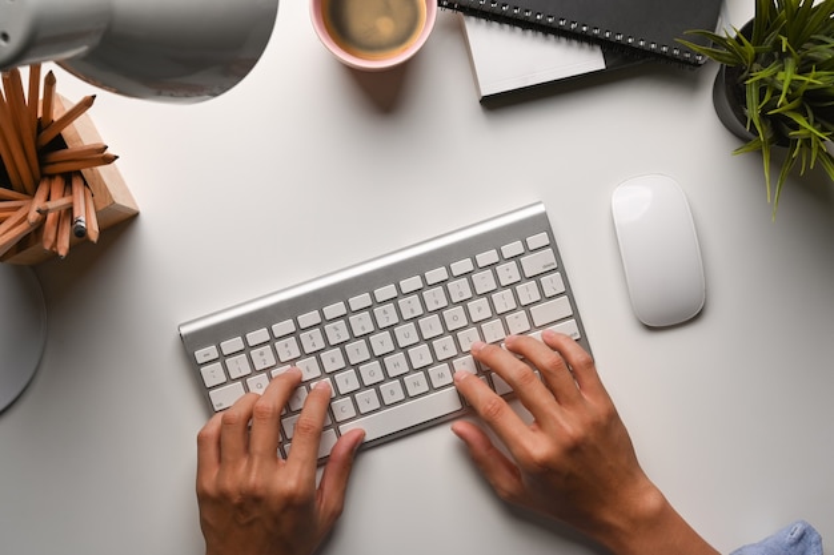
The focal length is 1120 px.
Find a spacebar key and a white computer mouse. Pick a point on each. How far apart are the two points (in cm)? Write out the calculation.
Spacebar key: pixel (407, 414), depth ~ 82.5 cm
White computer mouse: pixel (658, 250), depth ~ 82.4 cm
Difference in the image plane ~ 22.1 cm
Depth difference = 82.5 - 82.4 = 0.1 cm
Total distance = sqrt(difference in the image plane**2 + depth difference**2) = sqrt(22.1**2 + 0.1**2) = 22.1 cm
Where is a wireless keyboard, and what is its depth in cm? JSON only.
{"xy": [392, 328], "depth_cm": 81.9}
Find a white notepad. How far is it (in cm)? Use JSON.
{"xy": [528, 56], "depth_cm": 81.7}
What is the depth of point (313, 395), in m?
0.811
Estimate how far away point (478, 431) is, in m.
0.830
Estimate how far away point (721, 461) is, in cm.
85.0
